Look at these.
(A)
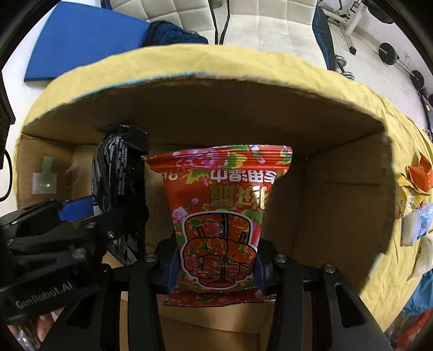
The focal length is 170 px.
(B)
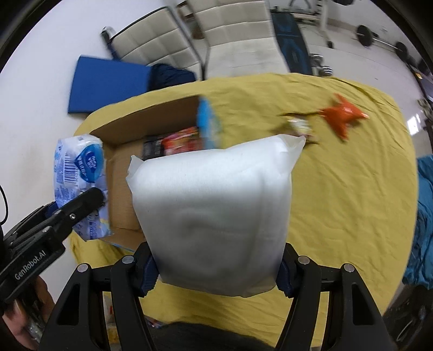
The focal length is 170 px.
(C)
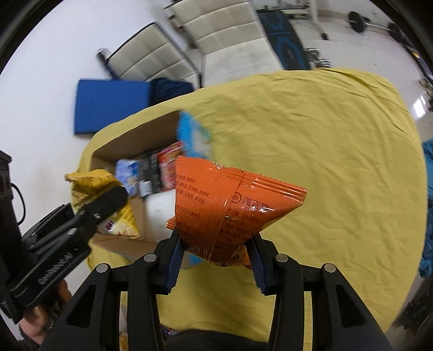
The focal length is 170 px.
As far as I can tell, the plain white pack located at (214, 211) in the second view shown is 72 mm from the camera.
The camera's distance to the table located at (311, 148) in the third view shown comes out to 258 mm.
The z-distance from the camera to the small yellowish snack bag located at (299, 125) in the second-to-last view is 242 mm.
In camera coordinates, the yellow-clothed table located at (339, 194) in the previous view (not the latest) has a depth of 245 mm.
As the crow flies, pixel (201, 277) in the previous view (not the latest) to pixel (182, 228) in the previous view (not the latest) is 36 mm.
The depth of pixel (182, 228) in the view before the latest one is 76 mm.
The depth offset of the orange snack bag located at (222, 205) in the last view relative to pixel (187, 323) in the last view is -230 mm.
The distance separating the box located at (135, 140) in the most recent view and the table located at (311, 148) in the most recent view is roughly 363 mm.
